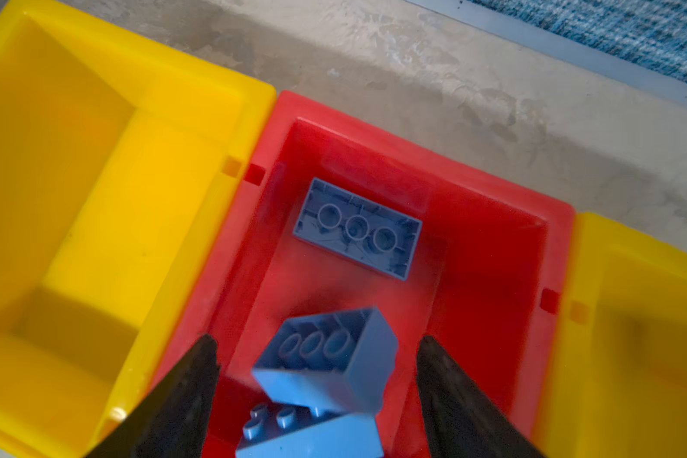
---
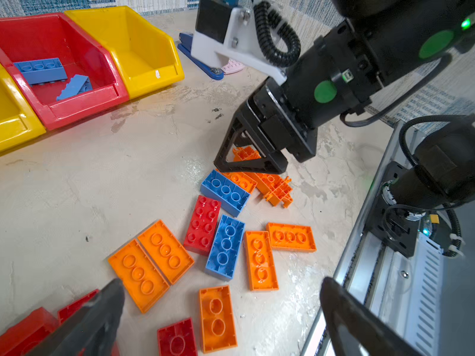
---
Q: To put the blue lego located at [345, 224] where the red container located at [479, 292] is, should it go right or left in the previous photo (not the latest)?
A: right
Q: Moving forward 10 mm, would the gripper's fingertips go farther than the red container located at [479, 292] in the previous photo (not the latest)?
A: No
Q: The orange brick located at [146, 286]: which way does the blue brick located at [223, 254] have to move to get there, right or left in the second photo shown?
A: left
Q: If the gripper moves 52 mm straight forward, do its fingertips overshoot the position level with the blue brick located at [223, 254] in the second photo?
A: No
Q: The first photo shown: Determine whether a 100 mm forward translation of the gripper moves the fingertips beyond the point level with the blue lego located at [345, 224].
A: Yes
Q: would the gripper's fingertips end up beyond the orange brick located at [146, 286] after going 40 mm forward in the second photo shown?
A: No
